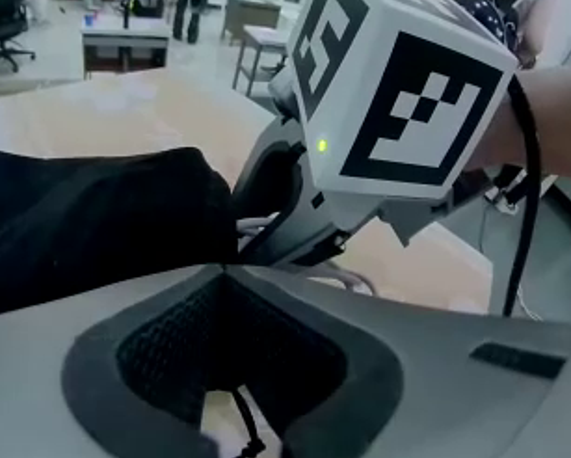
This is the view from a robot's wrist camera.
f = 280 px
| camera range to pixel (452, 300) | 351mm |
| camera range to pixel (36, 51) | 1926mm |
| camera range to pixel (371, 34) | 66mm |
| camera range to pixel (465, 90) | 84mm |
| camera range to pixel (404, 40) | 67mm |
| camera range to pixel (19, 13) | 1460mm |
